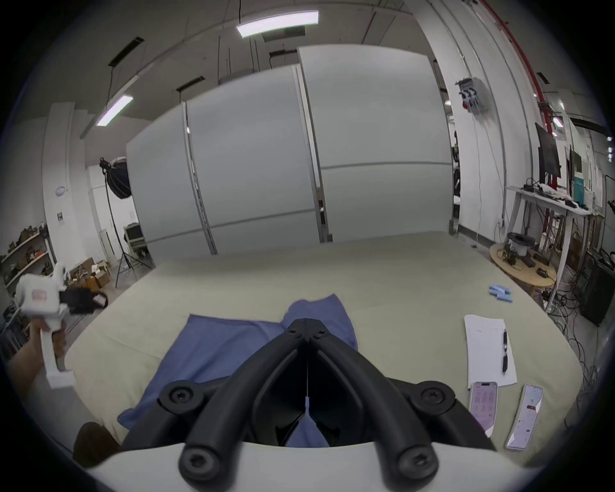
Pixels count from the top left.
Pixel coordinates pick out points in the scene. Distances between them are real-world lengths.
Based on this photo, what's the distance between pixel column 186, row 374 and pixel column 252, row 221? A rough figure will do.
~1.21 m
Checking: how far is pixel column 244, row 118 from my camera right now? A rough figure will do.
~1.11 m
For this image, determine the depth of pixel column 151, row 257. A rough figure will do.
~1.60 m
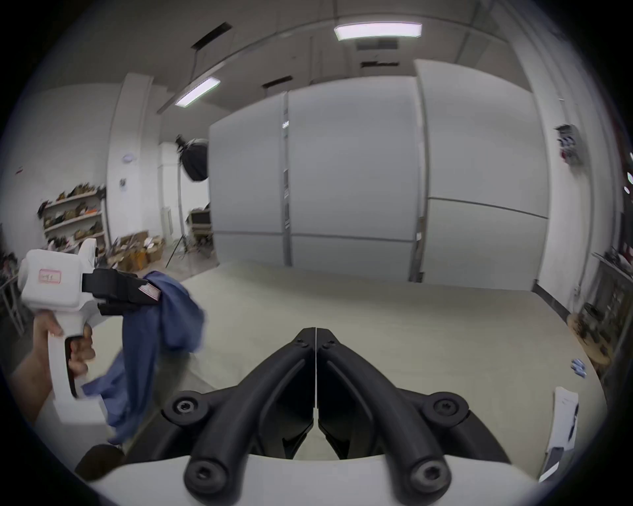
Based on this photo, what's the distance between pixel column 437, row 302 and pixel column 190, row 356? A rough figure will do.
~0.92 m
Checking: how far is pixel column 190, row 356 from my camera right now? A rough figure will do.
~0.42 m
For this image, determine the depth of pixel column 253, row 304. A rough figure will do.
~0.72 m
